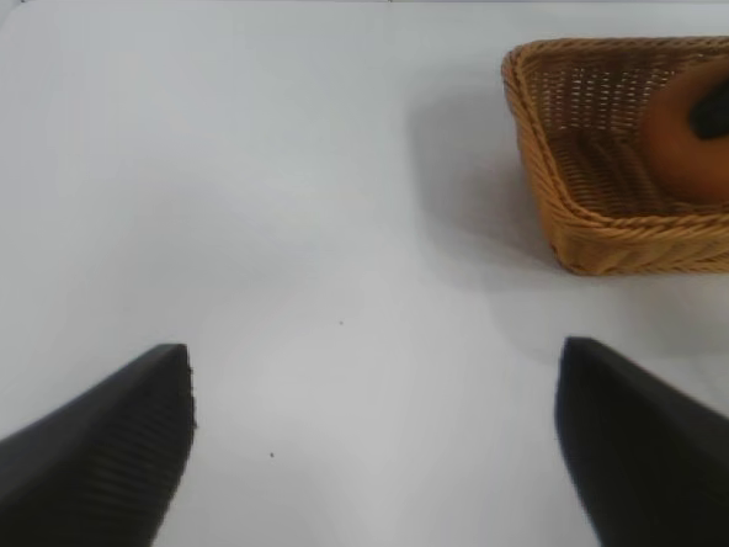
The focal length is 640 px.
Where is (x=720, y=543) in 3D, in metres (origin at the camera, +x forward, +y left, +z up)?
(0.071, -0.039, -0.030)

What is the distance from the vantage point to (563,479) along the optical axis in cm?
36.0

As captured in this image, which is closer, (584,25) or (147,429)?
(147,429)

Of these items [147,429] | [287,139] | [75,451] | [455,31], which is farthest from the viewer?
[455,31]

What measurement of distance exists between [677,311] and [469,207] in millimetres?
162

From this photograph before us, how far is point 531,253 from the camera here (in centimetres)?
45.9

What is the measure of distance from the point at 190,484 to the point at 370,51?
1.406 ft

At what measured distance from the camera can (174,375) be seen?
0.375ft

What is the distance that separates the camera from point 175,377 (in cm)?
11.4

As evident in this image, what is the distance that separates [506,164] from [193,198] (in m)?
0.250

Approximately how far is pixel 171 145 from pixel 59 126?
9.9 cm

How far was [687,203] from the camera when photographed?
0.464 meters

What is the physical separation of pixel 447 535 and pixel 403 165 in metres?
0.284

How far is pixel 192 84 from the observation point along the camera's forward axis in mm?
574

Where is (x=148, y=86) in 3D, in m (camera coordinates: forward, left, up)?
(0.570, 0.192, 0.166)

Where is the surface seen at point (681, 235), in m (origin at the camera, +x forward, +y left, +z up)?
(0.366, -0.184, 0.022)

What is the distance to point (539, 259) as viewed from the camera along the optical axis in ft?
1.496

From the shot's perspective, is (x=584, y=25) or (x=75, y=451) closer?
(x=75, y=451)

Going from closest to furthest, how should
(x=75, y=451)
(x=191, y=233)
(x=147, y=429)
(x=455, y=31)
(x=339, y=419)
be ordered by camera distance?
1. (x=75, y=451)
2. (x=147, y=429)
3. (x=339, y=419)
4. (x=191, y=233)
5. (x=455, y=31)

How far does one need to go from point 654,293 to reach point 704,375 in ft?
0.209

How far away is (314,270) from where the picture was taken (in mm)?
448

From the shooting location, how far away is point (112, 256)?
453 millimetres

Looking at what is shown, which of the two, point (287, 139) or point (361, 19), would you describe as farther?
point (361, 19)
